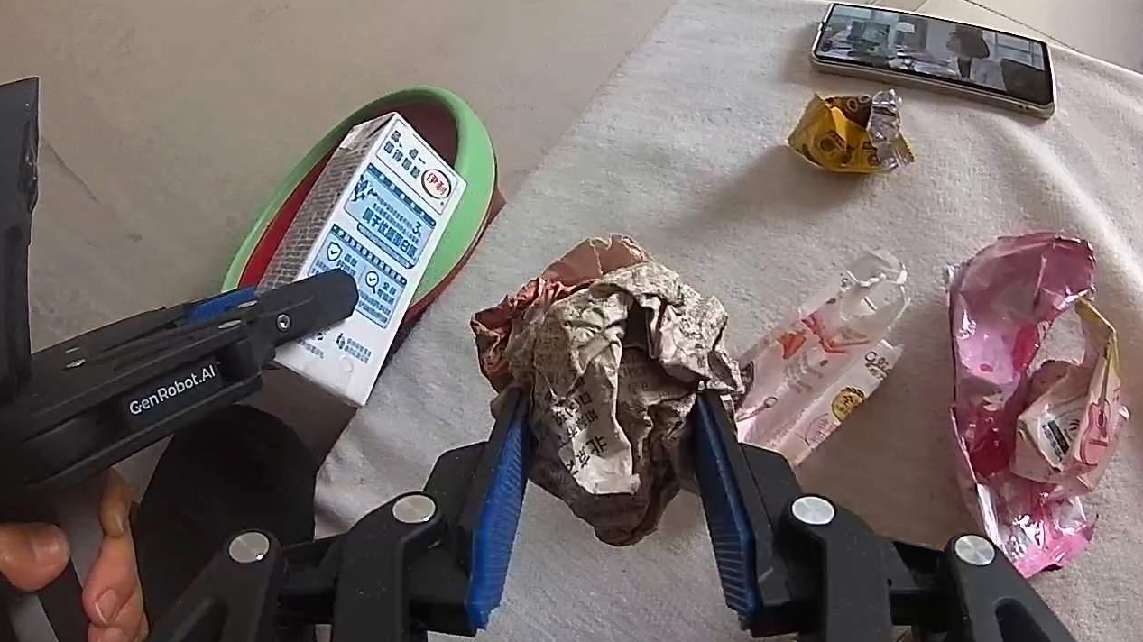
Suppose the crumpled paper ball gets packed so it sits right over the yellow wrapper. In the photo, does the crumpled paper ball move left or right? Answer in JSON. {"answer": "right"}
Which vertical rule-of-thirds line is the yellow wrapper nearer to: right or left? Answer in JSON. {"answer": "right"}
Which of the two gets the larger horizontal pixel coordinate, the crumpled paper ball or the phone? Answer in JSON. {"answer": "the phone"}
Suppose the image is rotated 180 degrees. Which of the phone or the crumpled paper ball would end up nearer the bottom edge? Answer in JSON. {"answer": "the phone"}
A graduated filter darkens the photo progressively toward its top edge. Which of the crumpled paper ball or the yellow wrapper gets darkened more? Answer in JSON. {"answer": "the yellow wrapper"}
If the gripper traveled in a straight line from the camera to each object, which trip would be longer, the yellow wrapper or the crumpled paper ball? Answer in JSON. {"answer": "the yellow wrapper"}
